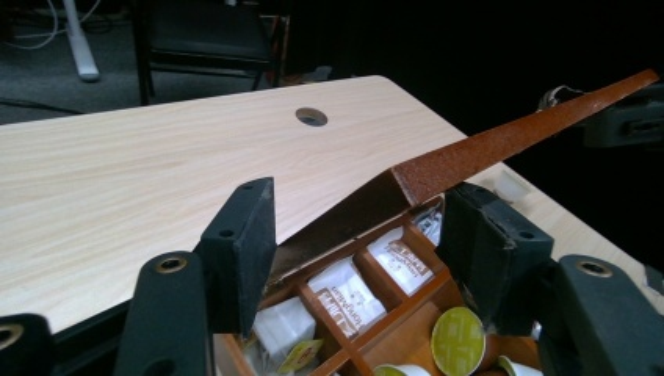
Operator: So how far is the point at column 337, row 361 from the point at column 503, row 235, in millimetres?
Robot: 177 millimetres
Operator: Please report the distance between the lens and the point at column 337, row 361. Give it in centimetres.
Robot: 21.4 centimetres
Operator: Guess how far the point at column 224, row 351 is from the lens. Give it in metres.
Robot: 0.209 metres
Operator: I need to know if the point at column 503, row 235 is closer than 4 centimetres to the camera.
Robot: no
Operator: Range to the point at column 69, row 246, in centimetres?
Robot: 27.2 centimetres
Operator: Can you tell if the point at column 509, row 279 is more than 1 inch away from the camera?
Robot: yes
